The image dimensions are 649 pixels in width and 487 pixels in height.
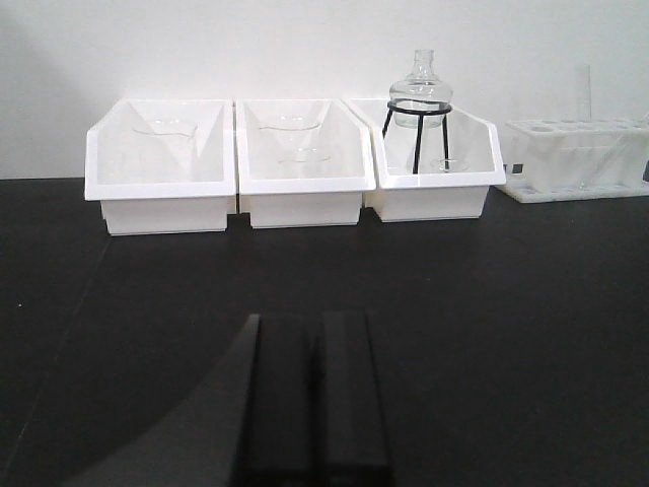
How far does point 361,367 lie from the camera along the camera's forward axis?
8.9 centimetres

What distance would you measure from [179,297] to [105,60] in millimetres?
394

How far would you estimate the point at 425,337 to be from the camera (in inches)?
16.37

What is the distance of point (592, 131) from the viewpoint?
66.5 centimetres

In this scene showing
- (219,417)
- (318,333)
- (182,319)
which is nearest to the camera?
(219,417)

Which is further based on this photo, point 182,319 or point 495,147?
point 495,147

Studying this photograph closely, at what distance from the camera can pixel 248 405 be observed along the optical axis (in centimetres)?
7.9

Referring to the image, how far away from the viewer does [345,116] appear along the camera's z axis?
65.9cm

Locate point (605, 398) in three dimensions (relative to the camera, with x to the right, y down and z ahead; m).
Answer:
(0.209, 0.127, 0.356)

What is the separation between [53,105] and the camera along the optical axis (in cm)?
69.5

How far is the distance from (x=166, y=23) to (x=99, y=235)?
0.302 meters

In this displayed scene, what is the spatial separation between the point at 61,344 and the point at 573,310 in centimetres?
43.7

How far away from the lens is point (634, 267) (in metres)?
0.534

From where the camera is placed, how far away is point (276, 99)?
71.6 cm

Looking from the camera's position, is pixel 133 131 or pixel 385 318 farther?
pixel 133 131

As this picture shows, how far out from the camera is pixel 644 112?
34.31 inches

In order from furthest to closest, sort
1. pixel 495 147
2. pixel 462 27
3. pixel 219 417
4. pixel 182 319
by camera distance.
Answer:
pixel 462 27 > pixel 495 147 > pixel 182 319 > pixel 219 417

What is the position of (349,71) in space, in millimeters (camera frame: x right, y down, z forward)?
(56, -220, 743)

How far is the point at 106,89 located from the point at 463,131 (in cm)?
49.1

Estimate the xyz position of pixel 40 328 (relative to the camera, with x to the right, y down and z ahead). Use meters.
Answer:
(-0.222, 0.089, 0.412)

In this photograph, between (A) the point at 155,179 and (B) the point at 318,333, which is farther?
(A) the point at 155,179

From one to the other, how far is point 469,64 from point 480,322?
1.579 ft

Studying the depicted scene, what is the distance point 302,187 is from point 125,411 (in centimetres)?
30.3
